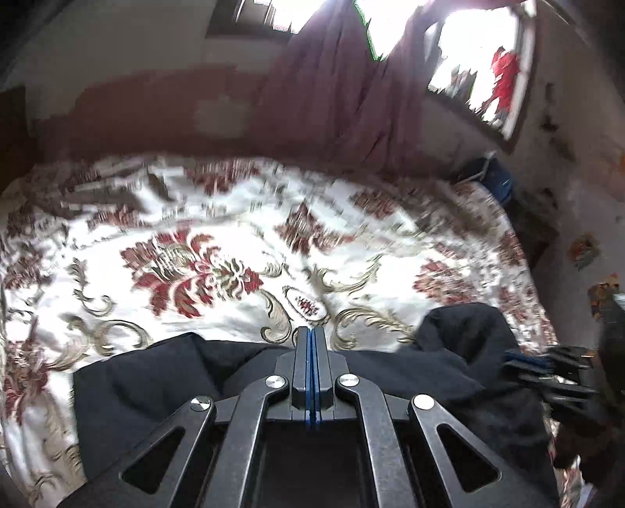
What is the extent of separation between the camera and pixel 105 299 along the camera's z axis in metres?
0.196

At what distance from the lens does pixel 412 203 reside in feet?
2.373

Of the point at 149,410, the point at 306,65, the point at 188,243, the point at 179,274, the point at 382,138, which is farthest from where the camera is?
the point at 382,138

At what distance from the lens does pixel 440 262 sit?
402 mm

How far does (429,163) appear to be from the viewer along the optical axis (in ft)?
3.149

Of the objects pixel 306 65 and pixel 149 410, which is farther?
pixel 306 65

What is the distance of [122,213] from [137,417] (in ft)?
1.594

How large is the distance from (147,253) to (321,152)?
0.726m

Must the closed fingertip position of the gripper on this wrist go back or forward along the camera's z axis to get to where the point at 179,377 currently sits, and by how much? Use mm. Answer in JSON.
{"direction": "forward", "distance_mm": 21}

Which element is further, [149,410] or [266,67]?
[266,67]

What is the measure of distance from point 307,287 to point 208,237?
16.6 cm

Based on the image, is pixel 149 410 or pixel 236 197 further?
pixel 236 197

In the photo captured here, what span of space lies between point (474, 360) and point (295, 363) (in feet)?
0.808

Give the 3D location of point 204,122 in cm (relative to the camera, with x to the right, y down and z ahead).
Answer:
(-36.3, -52.2, 66.4)

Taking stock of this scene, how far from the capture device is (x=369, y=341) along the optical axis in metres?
0.295

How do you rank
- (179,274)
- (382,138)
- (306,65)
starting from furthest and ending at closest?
(382,138), (306,65), (179,274)

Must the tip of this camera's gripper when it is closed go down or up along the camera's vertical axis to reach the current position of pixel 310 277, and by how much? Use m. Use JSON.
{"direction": "up", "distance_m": 0.028}

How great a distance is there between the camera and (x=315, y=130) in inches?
29.16

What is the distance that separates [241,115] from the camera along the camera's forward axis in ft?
2.243

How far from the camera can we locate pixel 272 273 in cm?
33.6

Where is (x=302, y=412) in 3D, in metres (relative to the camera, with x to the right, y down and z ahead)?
(-0.002, 0.047, 0.071)

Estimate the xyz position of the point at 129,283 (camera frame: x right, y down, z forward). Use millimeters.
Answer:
(-206, 12, 223)

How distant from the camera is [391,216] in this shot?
23.54 inches

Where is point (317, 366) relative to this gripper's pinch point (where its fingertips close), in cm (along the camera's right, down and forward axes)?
(0.4, 0.3, -3.7)

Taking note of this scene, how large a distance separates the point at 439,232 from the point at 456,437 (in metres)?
0.783

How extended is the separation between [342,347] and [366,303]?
72 mm

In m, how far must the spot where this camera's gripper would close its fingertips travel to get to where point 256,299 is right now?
0.167
